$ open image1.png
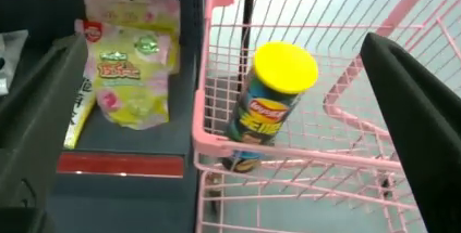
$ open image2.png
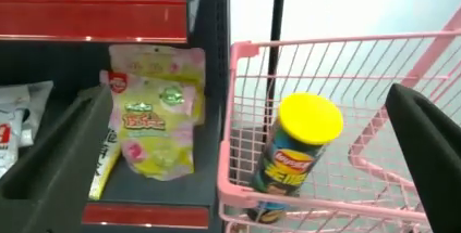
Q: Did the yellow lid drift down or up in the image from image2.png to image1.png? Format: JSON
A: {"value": "up"}
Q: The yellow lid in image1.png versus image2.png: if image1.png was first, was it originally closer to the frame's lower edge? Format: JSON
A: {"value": "no"}
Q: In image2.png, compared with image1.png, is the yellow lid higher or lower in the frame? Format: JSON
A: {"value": "lower"}
